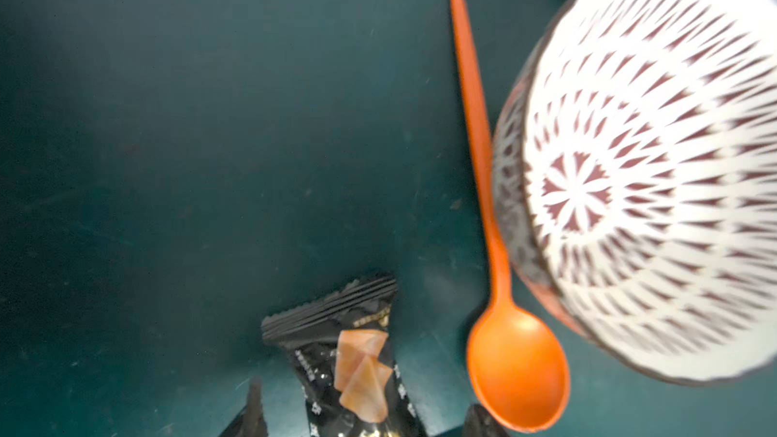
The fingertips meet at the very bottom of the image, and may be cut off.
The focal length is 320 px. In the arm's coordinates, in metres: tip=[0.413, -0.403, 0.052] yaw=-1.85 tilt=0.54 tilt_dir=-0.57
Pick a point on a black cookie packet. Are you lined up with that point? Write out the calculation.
Black cookie packet: pixel (359, 400)
Going straight down, the gripper lands at: (356, 387)
Offset right in the picture ≈ 0.001 m
Offset up in the picture ≈ -0.004 m
Picture right, in the arm's axes = (cos(yaw), sin(yaw)) = (cos(-1.85), sin(-1.85)) = (-0.276, -0.961)
Picture up, in the arm's axes = (-sin(yaw), cos(yaw)) = (0.961, -0.276)
Move = offset right × picture right + offset up × picture up = 0.001 × (-0.276, -0.961) + (-0.004) × (0.961, -0.276) = (-0.004, 0.000) m
New position = tip + move = (0.413, -0.403) + (-0.004, 0.000) = (0.409, -0.403) m
Length of the move = √((-0.004)² + 0.000²) = 0.004 m
Lined up (within 0.02 m)? 0.004 < 0.02, so yes
